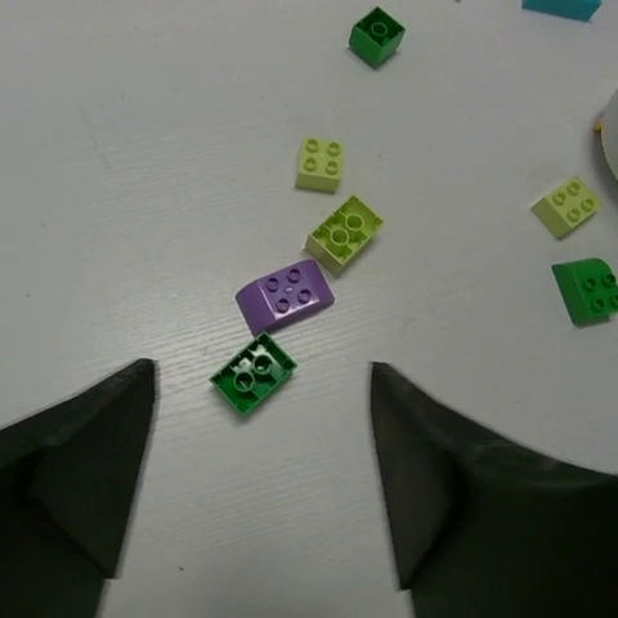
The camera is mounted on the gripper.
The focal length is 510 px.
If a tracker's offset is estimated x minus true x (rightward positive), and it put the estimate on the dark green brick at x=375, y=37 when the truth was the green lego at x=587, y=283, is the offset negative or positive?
Negative.

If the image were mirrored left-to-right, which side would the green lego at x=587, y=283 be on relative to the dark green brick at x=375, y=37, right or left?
Left.

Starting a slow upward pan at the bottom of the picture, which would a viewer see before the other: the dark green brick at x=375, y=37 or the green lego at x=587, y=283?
The green lego.

